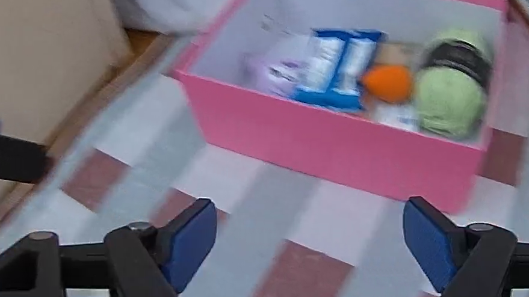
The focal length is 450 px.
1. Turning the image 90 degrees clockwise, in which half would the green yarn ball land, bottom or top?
Bottom.
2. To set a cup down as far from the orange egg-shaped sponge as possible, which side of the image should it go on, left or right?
Left.
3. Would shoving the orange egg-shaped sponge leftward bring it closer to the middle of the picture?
Yes.
